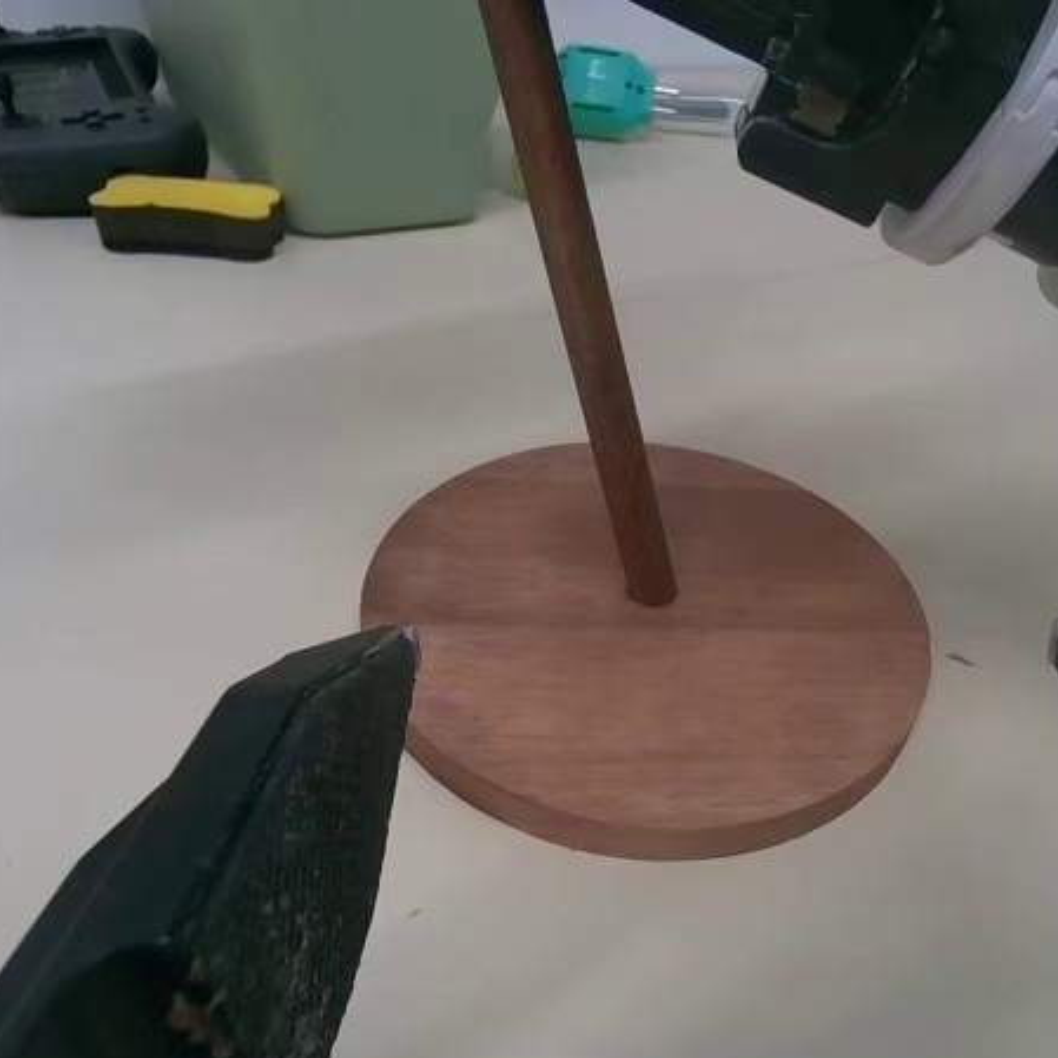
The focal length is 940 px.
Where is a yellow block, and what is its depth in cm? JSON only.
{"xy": [187, 199], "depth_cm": 38.2}
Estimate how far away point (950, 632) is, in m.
0.249
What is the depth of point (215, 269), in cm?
38.1
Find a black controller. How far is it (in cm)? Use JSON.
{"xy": [50, 109], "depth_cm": 40.7}
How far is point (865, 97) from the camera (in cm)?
14.6
